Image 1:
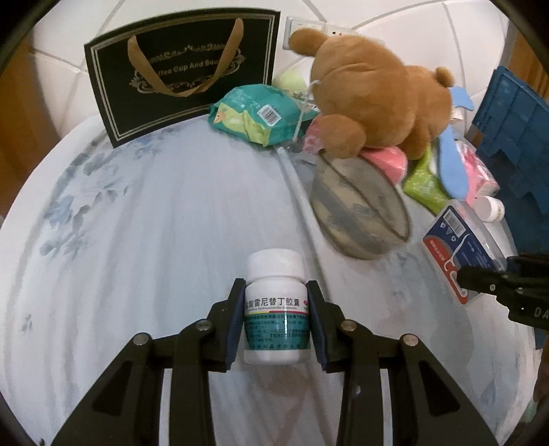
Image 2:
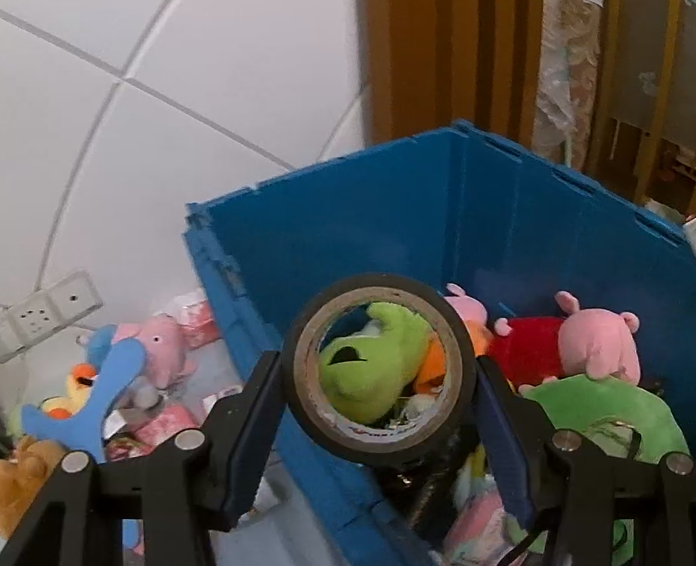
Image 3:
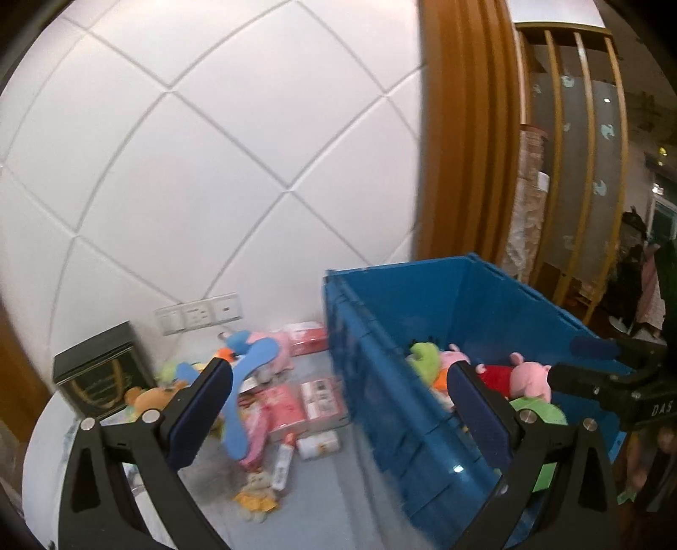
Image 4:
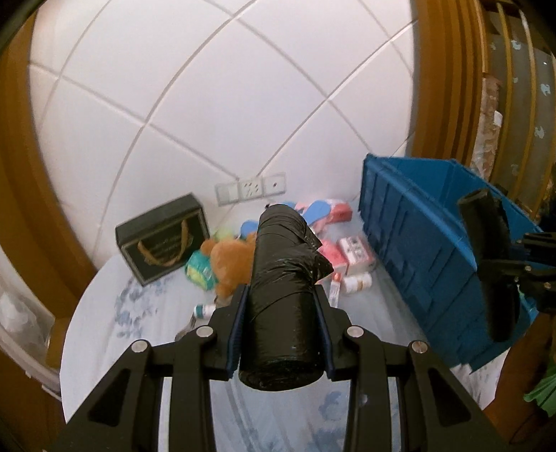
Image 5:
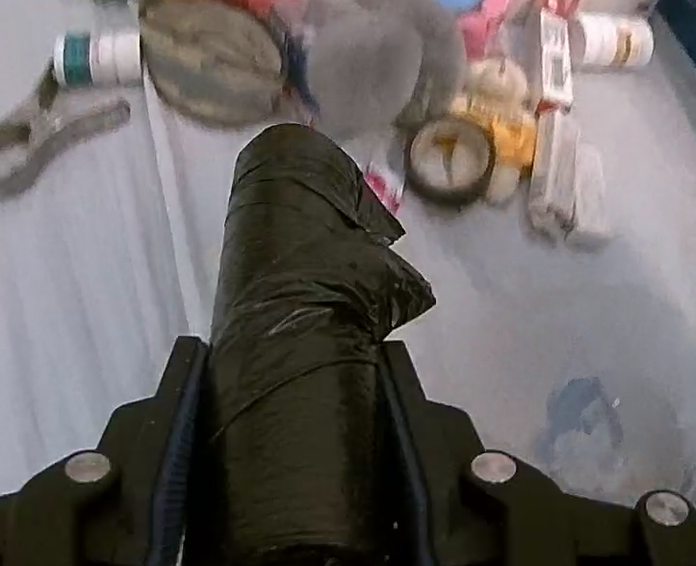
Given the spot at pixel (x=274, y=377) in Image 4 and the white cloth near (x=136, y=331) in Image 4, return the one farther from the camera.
The white cloth near (x=136, y=331) in Image 4
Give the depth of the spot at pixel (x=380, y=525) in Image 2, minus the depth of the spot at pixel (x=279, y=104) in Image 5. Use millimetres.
-199 mm
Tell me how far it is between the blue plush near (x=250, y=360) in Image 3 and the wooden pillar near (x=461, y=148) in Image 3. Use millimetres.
870 mm
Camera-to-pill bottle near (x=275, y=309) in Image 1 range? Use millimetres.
96 mm
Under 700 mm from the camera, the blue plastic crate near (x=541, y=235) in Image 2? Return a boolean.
True
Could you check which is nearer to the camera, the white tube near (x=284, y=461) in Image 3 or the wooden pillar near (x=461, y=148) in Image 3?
The white tube
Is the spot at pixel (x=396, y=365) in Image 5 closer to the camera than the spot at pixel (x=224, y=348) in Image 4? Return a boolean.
False
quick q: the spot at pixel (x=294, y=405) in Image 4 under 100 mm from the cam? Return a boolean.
False
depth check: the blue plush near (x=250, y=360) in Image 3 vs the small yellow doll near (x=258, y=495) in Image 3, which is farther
The blue plush
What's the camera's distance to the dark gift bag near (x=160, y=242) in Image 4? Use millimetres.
577 mm
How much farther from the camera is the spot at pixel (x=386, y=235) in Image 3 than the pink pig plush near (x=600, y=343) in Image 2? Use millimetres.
480 mm
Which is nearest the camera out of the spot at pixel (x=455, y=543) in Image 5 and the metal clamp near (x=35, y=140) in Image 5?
The spot at pixel (x=455, y=543) in Image 5
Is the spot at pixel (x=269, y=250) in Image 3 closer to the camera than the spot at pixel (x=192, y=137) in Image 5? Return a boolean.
False
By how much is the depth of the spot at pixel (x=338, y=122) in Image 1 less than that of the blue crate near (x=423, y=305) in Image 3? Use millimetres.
501 mm
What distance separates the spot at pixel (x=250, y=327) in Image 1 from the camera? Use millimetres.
97 mm
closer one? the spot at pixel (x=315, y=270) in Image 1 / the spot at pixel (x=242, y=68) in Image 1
The spot at pixel (x=315, y=270) in Image 1
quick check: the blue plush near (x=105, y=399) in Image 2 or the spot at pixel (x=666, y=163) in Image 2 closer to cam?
The blue plush near (x=105, y=399) in Image 2
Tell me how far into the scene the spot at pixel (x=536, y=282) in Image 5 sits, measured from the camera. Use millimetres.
353 mm
